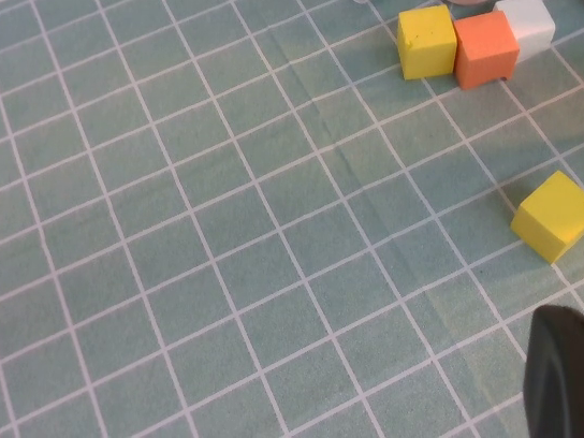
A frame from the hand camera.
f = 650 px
1. If the photo were flipped upside down, which of the cube at pixel (530, 22) or the yellow block at pixel (555, 217) would end up nearer the top edge?
the yellow block
2. In a y-up frame laid over the photo, is the y component of the offset vector from the cube at pixel (530, 22) toward the yellow block at pixel (555, 217) positive or negative?
negative
